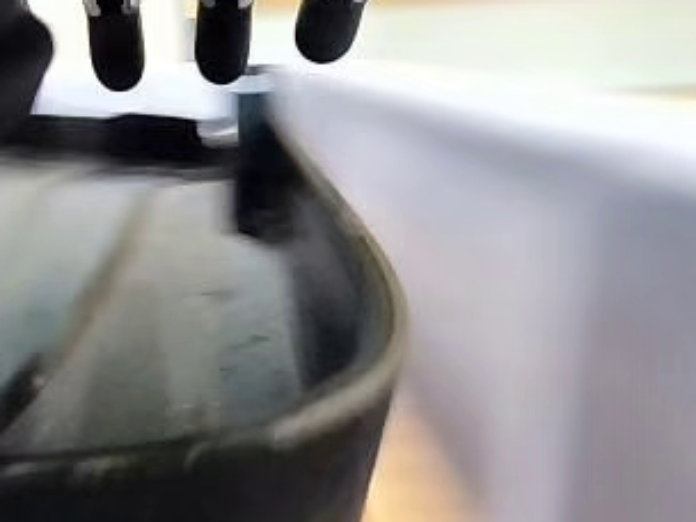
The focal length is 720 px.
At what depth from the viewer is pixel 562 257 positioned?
0.542ft

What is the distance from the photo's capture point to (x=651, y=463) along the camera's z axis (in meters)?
0.148

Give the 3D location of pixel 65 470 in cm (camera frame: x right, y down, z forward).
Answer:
(-2.6, 1.9, 6.4)

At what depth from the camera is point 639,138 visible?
0.154 m

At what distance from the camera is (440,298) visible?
0.195 m

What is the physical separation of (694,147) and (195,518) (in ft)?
0.379

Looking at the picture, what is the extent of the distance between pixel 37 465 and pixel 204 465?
16 millimetres

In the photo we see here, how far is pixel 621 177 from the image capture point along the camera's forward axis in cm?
15.3

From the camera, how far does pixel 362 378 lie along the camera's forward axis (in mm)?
91

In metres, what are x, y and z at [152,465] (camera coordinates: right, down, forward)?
(-0.018, 0.019, 0.068)

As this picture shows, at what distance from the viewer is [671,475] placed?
144 millimetres

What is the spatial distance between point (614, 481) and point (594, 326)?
0.029m

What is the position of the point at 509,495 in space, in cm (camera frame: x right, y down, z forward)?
(3.4, 5.1, 17.5)

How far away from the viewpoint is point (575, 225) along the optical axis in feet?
0.531

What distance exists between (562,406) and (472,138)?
65mm

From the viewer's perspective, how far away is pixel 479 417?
18.3 centimetres
